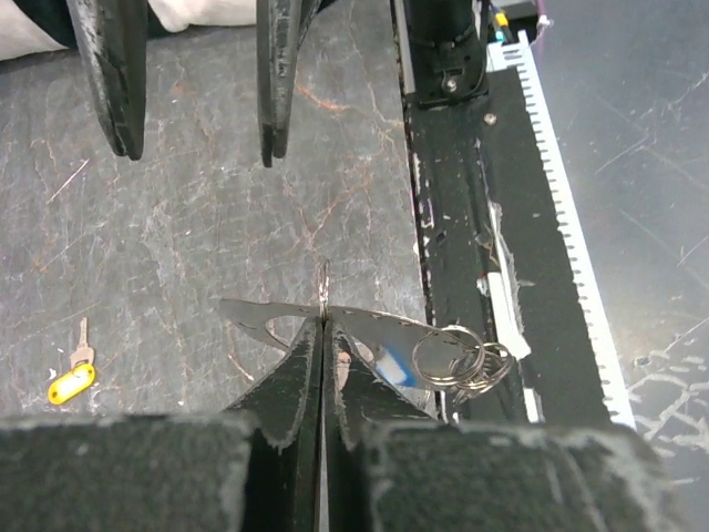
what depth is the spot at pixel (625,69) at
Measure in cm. Depth: 45.8 cm.
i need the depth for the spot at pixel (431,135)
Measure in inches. Around 18.4 in.
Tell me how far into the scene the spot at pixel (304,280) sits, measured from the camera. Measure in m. The spot at pixel (304,280) sits about 0.426 m away.
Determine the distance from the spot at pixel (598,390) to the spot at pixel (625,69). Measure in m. I'd say 0.305 m.
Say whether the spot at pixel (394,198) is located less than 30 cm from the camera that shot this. No.
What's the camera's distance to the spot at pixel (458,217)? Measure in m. About 0.425 m from the camera.
